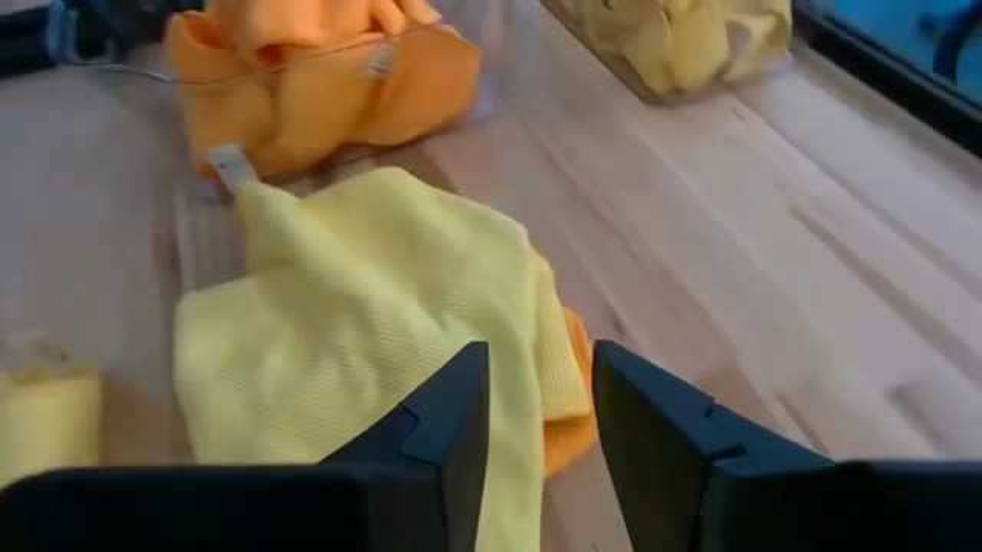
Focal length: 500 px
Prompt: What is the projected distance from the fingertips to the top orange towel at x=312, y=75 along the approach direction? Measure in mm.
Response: 219 millimetres more.

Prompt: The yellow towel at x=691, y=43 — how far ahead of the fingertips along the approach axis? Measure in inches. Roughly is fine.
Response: Around 11 inches forward.

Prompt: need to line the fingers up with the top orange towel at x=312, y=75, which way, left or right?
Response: Left, as far as I can tell.

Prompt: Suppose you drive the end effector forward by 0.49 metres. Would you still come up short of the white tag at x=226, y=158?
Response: Nope.

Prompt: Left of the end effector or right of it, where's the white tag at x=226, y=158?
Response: For the white tag at x=226, y=158, it's left.

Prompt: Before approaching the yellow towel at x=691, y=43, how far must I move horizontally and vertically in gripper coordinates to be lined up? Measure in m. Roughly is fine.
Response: It's 0.12 metres to the right and 0.09 metres up in the gripper's frame.

